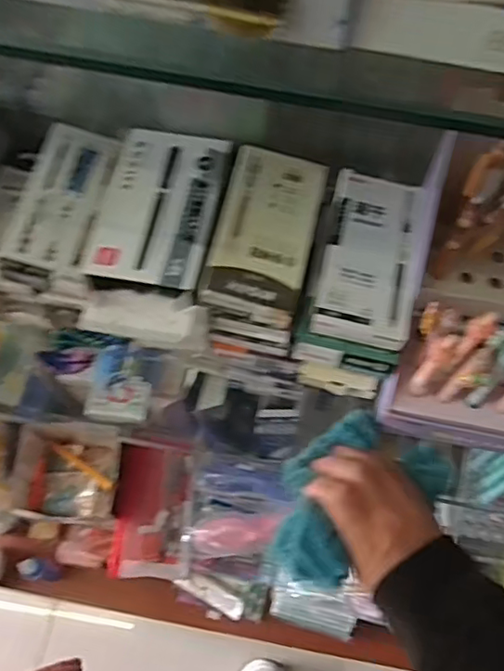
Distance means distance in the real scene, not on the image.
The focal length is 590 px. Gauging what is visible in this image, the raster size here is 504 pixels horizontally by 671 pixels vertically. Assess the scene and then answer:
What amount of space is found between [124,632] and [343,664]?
1.571 feet

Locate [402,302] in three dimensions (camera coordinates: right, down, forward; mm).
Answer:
(116, -26, 448)

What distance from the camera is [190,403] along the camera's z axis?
2.326 ft

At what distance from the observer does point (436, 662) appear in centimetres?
37.5

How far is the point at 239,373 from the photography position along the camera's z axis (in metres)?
0.535

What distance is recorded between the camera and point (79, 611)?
1223 millimetres

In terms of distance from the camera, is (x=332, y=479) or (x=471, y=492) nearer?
(x=332, y=479)

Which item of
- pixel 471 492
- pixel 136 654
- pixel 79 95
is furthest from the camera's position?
pixel 136 654

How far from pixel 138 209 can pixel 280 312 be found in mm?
142

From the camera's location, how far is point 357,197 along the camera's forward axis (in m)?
0.488

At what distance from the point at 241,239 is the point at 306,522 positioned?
0.224 m

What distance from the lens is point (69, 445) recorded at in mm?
837

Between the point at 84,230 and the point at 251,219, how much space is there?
5.35 inches

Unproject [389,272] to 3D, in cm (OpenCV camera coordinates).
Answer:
(10.8, -4.9, 46.0)

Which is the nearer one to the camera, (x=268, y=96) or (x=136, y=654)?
(x=268, y=96)

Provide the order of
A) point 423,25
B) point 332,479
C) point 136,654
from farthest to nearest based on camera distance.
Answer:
point 136,654 → point 332,479 → point 423,25

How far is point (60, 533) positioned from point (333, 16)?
1071mm

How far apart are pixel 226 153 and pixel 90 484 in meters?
0.503

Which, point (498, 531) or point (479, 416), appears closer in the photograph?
point (479, 416)

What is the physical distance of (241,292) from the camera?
0.451 metres

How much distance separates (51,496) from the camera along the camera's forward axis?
0.796m

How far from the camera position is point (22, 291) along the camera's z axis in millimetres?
511

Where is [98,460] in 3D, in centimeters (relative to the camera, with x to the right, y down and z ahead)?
(-21.6, 17.8, 83.0)
